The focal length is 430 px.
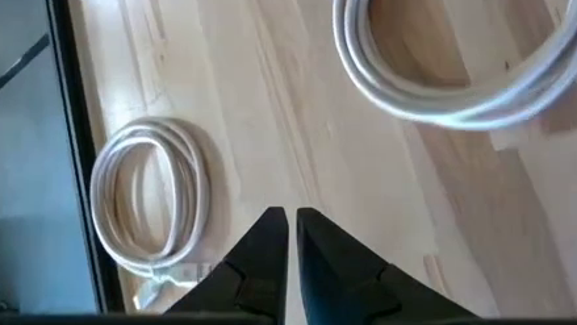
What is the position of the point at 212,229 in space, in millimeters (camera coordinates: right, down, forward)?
(-65, 56, 355)

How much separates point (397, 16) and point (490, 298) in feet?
0.566

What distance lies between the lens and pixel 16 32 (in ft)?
7.735

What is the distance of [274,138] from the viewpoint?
0.320 meters

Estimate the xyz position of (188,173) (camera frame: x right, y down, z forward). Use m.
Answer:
(-0.086, 0.009, 0.360)

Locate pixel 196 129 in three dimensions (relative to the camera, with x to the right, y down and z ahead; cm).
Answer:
(-8.0, -2.8, 36.4)

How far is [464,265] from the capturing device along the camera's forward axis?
0.249 m

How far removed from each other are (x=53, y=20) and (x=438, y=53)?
42.1cm

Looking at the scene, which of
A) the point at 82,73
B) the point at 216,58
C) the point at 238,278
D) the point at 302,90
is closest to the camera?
the point at 238,278

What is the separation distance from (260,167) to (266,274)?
0.258 meters

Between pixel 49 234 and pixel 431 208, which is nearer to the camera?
pixel 431 208

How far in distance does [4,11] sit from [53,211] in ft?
4.299

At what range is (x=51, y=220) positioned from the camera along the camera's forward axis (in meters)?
2.128

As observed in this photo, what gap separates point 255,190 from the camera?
329 millimetres

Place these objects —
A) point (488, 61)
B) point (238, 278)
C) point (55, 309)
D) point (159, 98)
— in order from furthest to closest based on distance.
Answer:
point (55, 309) > point (159, 98) > point (488, 61) > point (238, 278)

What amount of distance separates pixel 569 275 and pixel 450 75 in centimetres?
12.1

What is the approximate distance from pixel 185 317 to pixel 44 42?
2.587 metres

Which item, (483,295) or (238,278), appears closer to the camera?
(238,278)

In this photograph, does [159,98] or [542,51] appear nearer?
[542,51]

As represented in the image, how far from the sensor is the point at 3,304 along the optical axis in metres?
2.380

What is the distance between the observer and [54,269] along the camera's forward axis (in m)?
2.116

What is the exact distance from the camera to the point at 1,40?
96.78 inches

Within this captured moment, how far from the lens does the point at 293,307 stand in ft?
1.023
